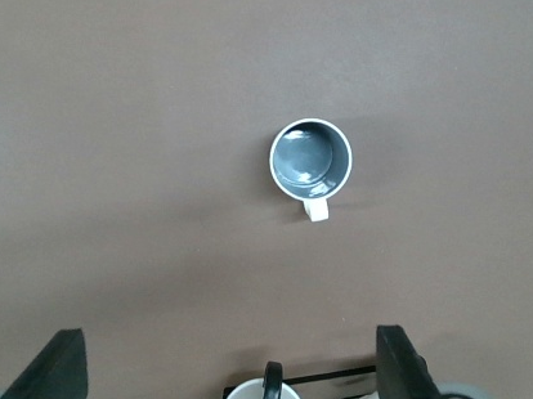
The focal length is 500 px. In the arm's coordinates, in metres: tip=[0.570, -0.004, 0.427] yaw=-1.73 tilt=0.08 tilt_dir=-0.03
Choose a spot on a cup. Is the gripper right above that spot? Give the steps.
Cup: at (310, 156)
Where the gripper would land: (256, 191)
Gap right in the image ~ 0.065 m
Gap up in the image ~ 0.043 m
Image right, in the arm's axes = (cos(yaw), sin(yaw)) = (cos(-1.73), sin(-1.73)) = (-0.159, -0.987)
Image up, in the arm's axes = (-sin(yaw), cos(yaw)) = (0.987, -0.159)
Move = gap right * image right + gap up * image up = 0.065 * (-0.159, -0.987) + 0.043 * (0.987, -0.159) = (0.032, -0.071) m
New position = tip + move = (0.570, -0.004) + (0.032, -0.071) = (0.602, -0.075) m
Distance to move = sqrt(0.032**2 + (-0.071)**2) = 0.078 m
Lined up (within 0.02 m)? 0.078 >= 0.02, so no
